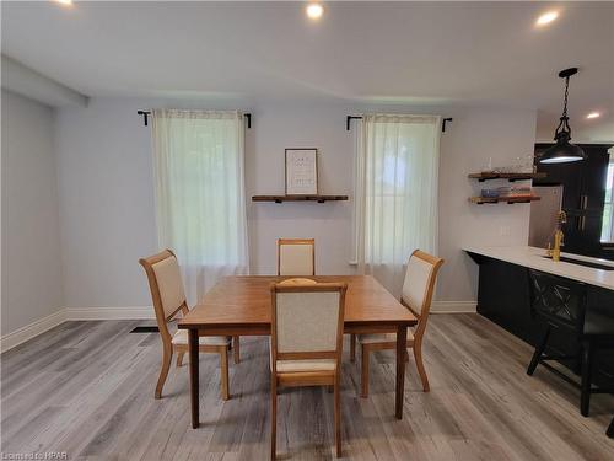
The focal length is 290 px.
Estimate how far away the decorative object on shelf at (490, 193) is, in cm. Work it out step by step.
Endpoints: (480, 193), (498, 193)
Real size ≈ 21.5 cm
Size in the image = 498 - 480 = 18 px
Depth = focal length × real size / size in the image = 290 × 21.5 / 18 = 346.4 cm
